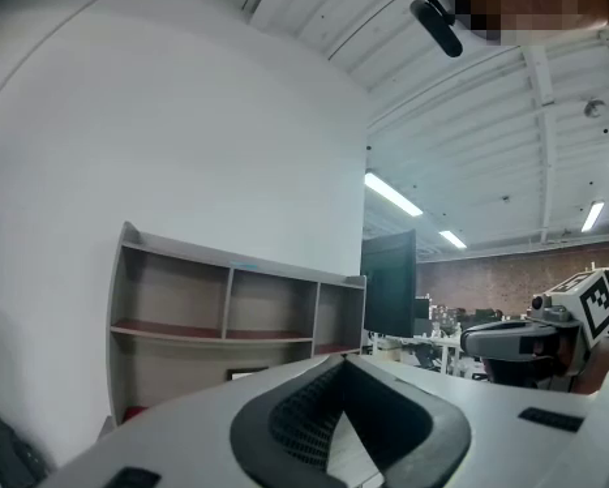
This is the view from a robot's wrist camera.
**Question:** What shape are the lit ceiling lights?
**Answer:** The lit ceiling lights are long, thin rectangles.

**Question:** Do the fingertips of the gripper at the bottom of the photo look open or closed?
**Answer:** The gripper looks closed, with its fingertips together.

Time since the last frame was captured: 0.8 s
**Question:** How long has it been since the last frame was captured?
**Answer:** It has been 0.8 s since the last frame was captured.

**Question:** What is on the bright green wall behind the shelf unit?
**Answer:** The wall behind the shelf unit is white rather than bright green, and it looks bare.

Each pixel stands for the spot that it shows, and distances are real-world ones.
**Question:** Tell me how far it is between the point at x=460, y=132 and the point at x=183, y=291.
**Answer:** approximately 251.4 centimeters

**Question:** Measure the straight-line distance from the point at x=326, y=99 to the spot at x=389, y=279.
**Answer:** approximately 126.1 centimeters

